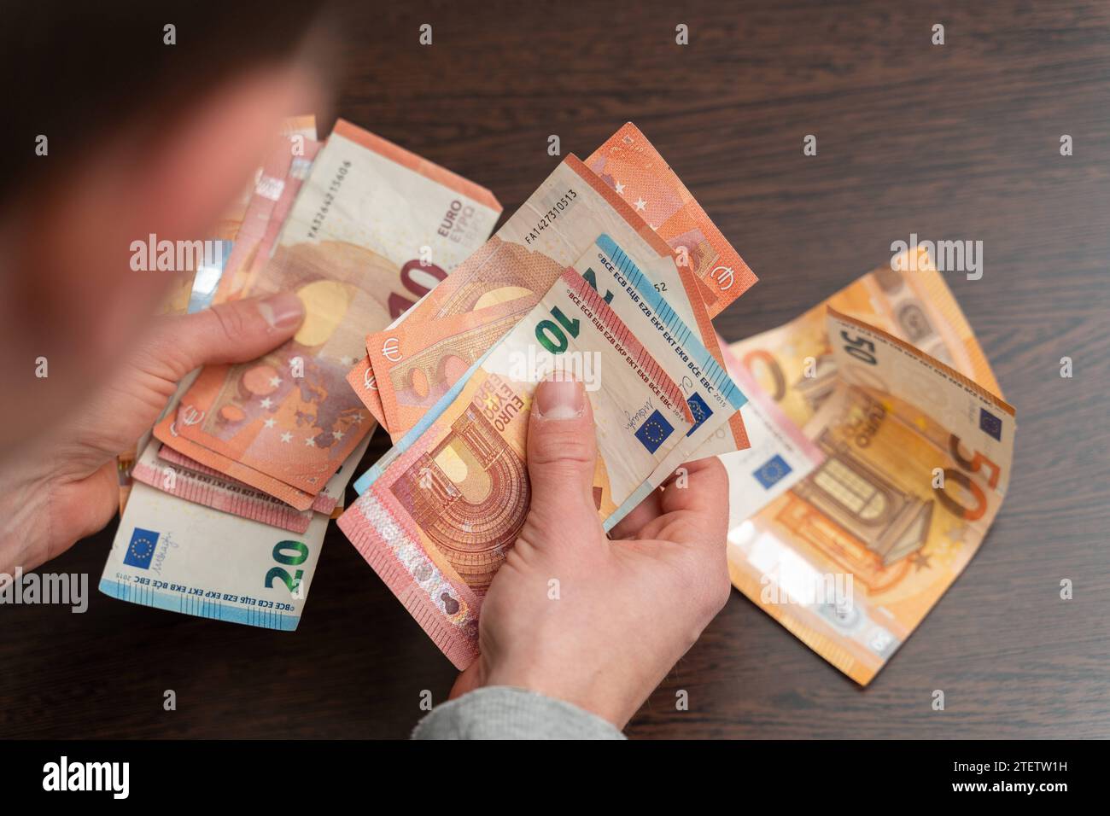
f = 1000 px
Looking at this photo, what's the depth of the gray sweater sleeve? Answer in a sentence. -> That's 38.9cm.
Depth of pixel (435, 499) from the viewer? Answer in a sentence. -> Pixel (435, 499) sits about 46.7cm away.
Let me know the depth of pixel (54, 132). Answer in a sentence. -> It's about 54.7cm away.
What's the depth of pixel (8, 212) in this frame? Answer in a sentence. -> Pixel (8, 212) sits about 54.8cm away.
